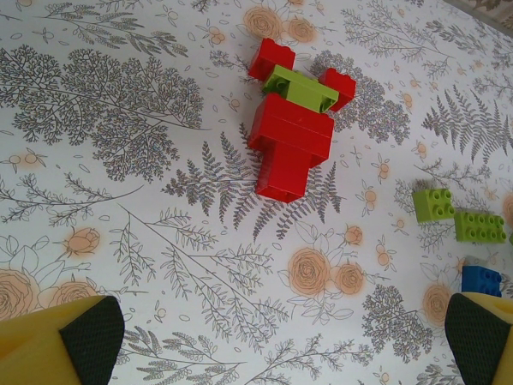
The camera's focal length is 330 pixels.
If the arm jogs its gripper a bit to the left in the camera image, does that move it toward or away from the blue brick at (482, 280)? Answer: away from
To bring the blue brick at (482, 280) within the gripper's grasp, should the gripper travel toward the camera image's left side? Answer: no
